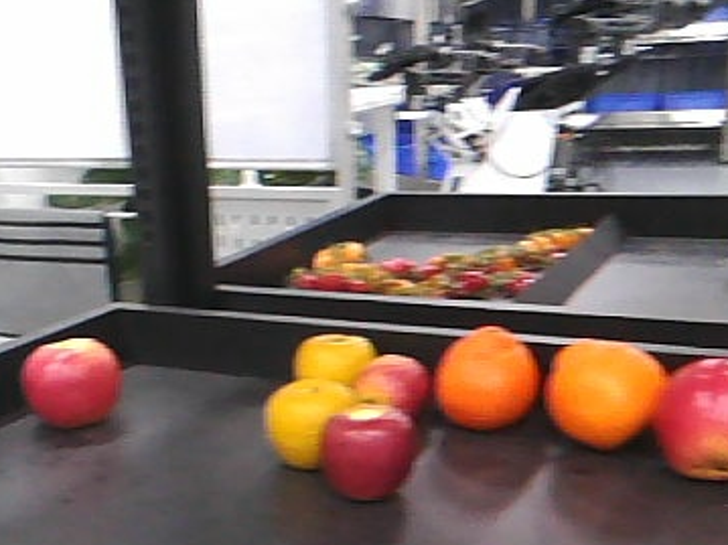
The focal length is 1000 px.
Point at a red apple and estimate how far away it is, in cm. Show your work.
Location: (720, 420)
Opposite edges: (720, 359), (720, 479)
Size in pixels = 479 - 359 = 120 px
Real size ≈ 9.5 cm
Depth = focal length · real size / size in pixels = 1000 · 9.5 / 120 = 79.2 cm
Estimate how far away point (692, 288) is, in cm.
136.0
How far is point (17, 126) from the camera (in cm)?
216.7
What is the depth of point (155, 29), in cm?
111.1
